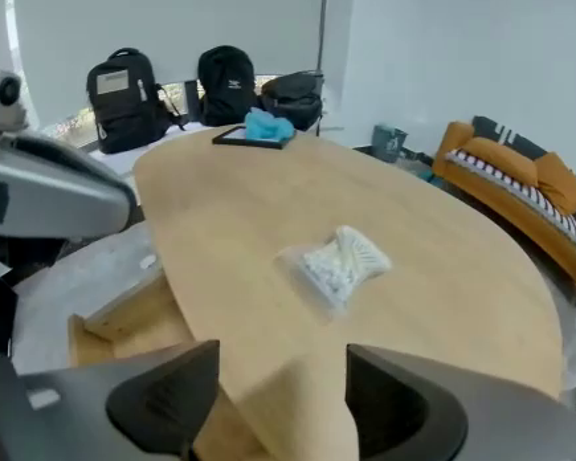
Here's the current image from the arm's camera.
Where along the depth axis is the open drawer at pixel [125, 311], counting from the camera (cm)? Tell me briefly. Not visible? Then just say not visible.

22.7 centimetres.

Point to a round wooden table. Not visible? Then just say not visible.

[252, 198]

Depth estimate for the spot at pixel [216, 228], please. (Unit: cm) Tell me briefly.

Maybe 25.4 centimetres.

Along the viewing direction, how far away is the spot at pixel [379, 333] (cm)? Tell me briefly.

15.8 centimetres from the camera.

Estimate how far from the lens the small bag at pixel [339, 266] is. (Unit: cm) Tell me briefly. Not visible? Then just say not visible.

18.0 centimetres.

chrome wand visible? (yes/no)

no

